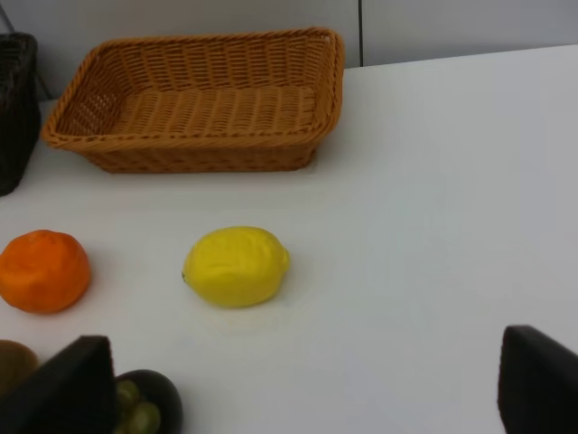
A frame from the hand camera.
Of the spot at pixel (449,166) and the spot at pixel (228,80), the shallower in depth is the spot at pixel (449,166).
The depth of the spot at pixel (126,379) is 369 millimeters.
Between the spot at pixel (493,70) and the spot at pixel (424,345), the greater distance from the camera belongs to the spot at pixel (493,70).
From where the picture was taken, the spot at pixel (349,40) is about 698 millimeters away.
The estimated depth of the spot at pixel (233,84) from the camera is 663 millimeters.
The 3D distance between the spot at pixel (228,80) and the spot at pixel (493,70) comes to 309 millimeters.
